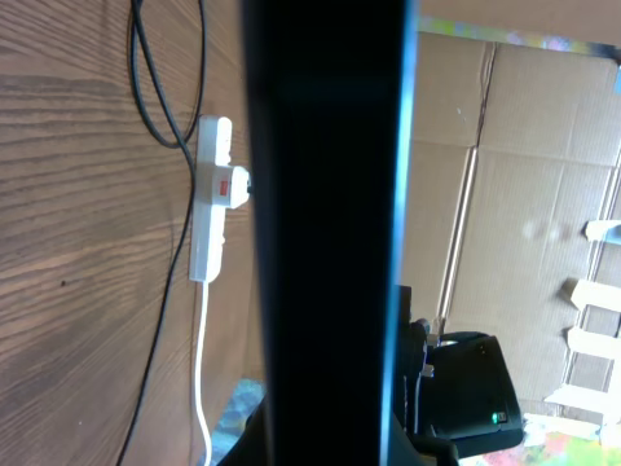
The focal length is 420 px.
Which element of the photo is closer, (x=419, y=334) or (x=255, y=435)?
(x=255, y=435)

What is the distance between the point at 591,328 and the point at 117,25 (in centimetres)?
104.8

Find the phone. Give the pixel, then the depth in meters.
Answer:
[325, 220], 0.052 meters

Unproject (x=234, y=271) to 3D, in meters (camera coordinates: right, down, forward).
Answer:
(-0.134, 0.068, 0.759)

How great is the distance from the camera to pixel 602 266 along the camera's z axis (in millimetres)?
882

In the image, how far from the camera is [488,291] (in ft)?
3.032

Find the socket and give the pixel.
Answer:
(212, 194)

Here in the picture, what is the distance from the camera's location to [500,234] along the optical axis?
89.6 cm

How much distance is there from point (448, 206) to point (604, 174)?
331 mm

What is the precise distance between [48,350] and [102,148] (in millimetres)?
146

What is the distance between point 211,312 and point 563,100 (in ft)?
2.610

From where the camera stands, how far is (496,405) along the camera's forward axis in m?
0.237

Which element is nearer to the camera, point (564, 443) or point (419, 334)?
point (419, 334)

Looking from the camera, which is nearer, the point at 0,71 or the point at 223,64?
the point at 0,71

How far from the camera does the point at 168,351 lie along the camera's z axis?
500 millimetres

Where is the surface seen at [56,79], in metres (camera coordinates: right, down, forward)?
(-0.154, -0.093, 0.261)

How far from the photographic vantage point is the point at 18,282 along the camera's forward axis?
252 millimetres

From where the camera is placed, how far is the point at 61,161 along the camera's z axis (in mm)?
274

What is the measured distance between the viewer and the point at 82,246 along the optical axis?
1.013 feet
